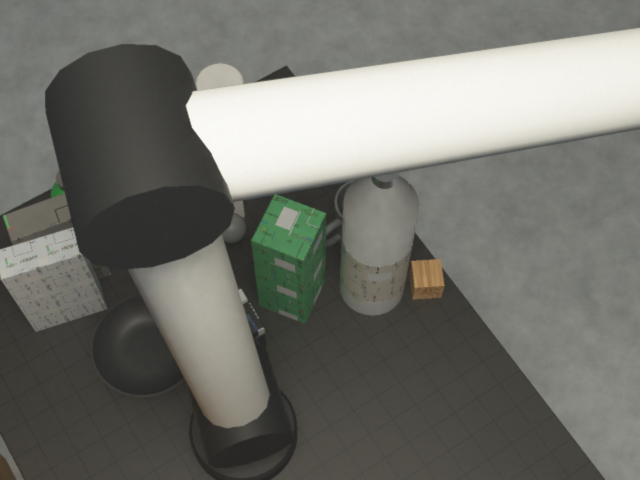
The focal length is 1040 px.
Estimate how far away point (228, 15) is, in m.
2.70
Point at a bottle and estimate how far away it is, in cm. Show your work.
Position in the image: (377, 242)
Edge pixels: (342, 241), (411, 245)
Size in pixels = sqrt((411 - 342)^2 + (245 - 241)^2) = 69 px
True size: about 8.3 cm
Distance = focal length * true size / size in pixels = 1040 * 8.3 / 69 = 125.1 cm
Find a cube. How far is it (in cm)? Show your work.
Position in the image: (426, 279)
Edge pixels: (425, 260), (427, 297)
Size in pixels = sqrt((427 - 425)^2 + (297 - 260)^2) = 37 px
True size: about 5.0 cm
Distance = focal length * true size / size in pixels = 1040 * 5.0 / 37 = 140.5 cm
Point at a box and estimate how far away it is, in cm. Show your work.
Position in the image: (51, 280)
Edge pixels: (10, 293), (91, 267)
Size in pixels = sqrt((91 - 10)^2 + (293 - 267)^2) = 85 px
True size: about 10.3 cm
Distance = focal length * true size / size in pixels = 1040 * 10.3 / 85 = 126.0 cm
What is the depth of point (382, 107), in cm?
70.4
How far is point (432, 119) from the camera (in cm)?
71.5
